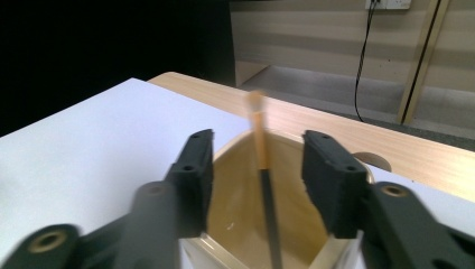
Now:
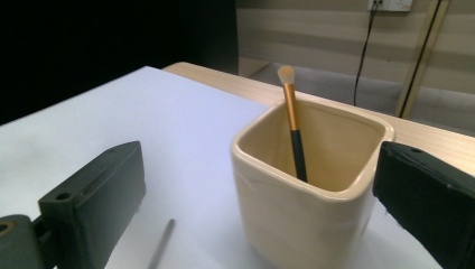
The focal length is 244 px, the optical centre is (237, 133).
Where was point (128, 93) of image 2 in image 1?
[110, 109]
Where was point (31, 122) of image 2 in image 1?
[7, 144]
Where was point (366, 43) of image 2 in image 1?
[365, 43]
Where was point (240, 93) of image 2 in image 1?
[227, 106]
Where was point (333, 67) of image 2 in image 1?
[332, 69]
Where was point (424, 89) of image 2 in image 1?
[427, 88]
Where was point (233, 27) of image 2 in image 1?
[228, 32]
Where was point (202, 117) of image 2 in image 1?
[182, 135]
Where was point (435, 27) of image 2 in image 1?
[436, 24]
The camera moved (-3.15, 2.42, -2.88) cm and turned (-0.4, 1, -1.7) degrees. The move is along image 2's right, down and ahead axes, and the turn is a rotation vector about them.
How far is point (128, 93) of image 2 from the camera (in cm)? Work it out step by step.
Match in image 1: (110, 109)
Lens distortion: small
With the camera's turn undone = (110, 109) rotated by (0.4, -1, 1.7) degrees = (105, 103)
Disparity in x = 105 - 128 = -23 px
Pixels from centre = 105 - 237 = -132 px
Depth = (focal length × move right - pixels from centre × move ahead) / disparity = (244 × (-3.15) - (-132) × (-2.88)) / (-23) = (-768.6 - 380.16) / (-23) = -1148.76 / (-23) = 49.9 cm
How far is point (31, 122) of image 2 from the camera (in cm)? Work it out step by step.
Match in image 1: (7, 144)
Lens distortion: small
With the camera's turn undone = (7, 144) rotated by (0.4, -1, 1.7) degrees = (-1, 135)
Disparity in x = -1 - 31 = -32 px
Pixels from centre = -1 - 237 = -238 px
Depth = (focal length × move right - pixels from centre × move ahead) / disparity = (244 × (-3.15) - (-238) × (-2.88)) / (-32) = (-768.6 - 685.44) / (-32) = -1454.04 / (-32) = 45.4 cm
